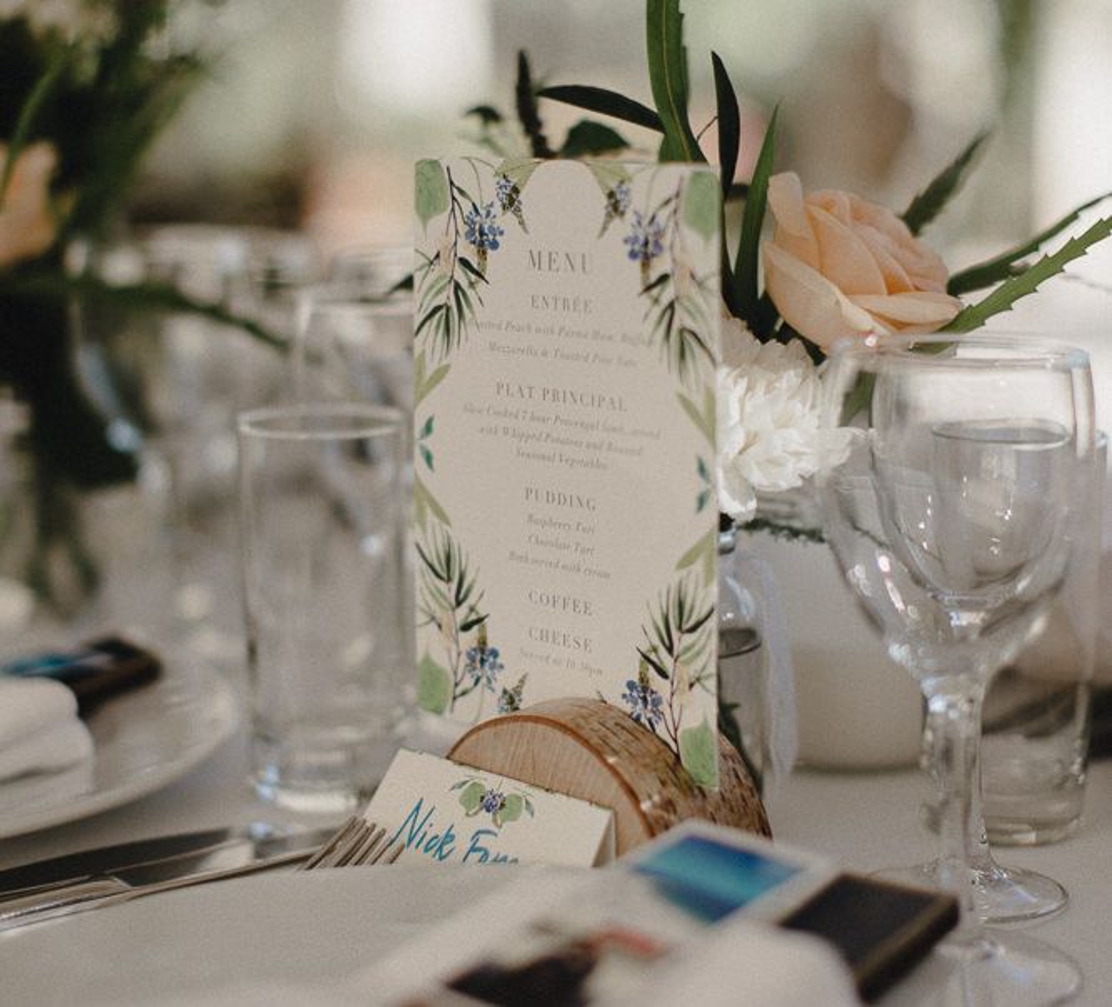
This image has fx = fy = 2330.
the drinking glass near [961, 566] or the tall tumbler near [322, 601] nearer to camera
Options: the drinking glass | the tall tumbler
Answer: the drinking glass
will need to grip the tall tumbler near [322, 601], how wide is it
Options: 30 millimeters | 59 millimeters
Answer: 59 millimeters
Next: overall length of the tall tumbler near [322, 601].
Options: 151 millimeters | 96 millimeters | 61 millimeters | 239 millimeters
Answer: 151 millimeters
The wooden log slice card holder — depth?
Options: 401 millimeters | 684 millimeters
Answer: 684 millimeters
